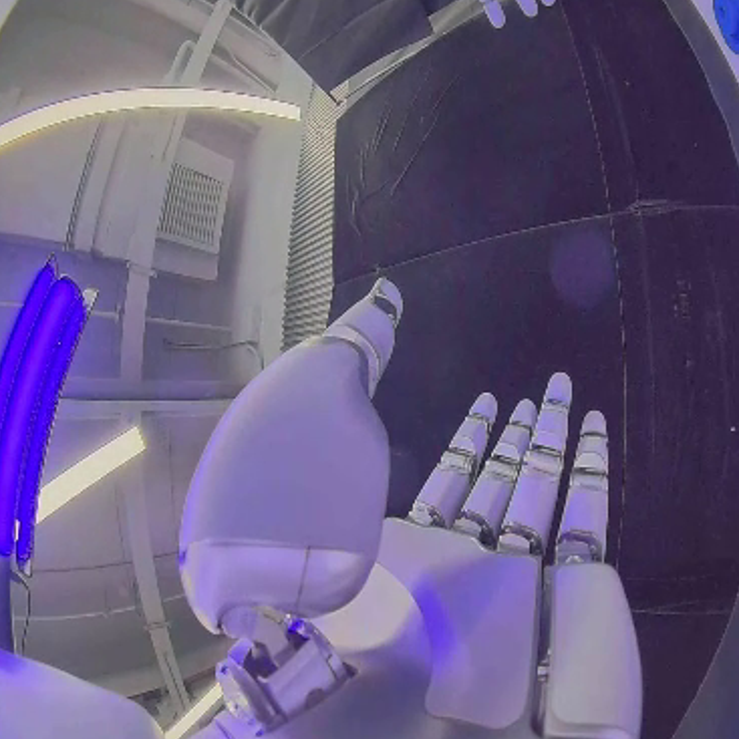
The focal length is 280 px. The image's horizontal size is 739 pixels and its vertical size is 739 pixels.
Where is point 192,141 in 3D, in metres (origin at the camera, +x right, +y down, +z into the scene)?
(-1.369, -1.351, 1.557)

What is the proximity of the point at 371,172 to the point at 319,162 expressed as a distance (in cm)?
53.0

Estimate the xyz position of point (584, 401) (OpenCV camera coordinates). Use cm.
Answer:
(46.8, 5.8, 47.4)

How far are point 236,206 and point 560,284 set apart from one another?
2275 mm

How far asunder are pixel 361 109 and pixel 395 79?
210 mm

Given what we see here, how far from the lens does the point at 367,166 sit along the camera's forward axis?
1021mm

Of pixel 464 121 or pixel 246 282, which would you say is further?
pixel 246 282

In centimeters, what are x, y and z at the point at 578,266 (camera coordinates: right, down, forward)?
(47.4, -19.1, 48.7)

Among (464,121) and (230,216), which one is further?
(230,216)

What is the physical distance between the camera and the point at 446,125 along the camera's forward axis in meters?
0.75

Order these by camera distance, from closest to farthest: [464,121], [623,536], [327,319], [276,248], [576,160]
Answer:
[623,536] → [576,160] → [464,121] → [327,319] → [276,248]

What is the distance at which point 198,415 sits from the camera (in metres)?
1.81

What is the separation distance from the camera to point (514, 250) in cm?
60.3

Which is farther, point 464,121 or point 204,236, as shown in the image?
point 204,236

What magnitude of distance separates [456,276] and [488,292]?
0.361 ft

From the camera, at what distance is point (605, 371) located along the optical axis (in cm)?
44.3

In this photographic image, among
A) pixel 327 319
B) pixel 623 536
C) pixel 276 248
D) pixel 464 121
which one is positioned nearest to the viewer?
pixel 623 536

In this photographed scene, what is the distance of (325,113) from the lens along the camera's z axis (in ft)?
4.34

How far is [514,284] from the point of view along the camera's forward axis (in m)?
0.60

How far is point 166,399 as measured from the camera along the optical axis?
1.62 m

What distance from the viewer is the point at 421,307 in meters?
0.81

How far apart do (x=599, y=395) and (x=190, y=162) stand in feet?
8.26

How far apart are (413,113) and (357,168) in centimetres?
31.9
